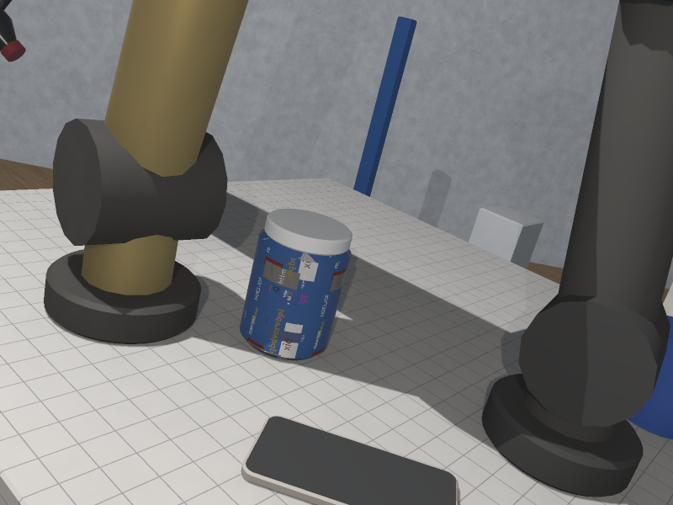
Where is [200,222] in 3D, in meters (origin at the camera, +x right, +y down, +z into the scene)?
(-0.121, -0.027, 0.570)

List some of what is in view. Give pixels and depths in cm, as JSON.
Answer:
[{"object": "jar", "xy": [295, 284], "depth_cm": 56.3}, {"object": "phone", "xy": [341, 470], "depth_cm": 45.9}]

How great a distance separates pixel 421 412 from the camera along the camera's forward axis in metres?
0.569

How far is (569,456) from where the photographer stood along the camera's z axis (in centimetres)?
50.0

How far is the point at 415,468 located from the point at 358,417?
0.244ft

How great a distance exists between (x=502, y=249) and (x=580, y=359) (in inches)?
49.61

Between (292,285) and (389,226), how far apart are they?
0.535 meters

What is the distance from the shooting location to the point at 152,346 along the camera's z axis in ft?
1.852

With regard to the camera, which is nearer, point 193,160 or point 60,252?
point 193,160

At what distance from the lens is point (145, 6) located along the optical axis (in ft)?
1.517

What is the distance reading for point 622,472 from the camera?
1.666 feet

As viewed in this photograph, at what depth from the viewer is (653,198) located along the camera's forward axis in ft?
1.519

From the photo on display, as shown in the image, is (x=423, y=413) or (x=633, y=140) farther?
(x=423, y=413)

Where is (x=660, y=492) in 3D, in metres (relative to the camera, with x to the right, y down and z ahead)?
(0.274, 0.203, 0.543)

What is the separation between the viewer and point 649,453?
0.599 m

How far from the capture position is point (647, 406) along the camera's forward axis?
2.079ft

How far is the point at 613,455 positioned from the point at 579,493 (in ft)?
0.136
